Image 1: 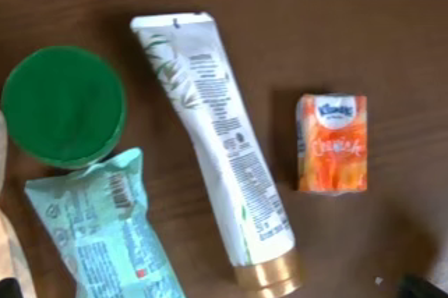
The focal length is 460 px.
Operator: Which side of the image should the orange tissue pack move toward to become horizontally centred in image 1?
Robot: Left.
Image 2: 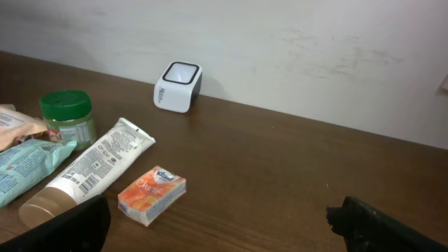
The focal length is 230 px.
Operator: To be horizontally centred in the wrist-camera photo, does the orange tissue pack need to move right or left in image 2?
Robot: Right.
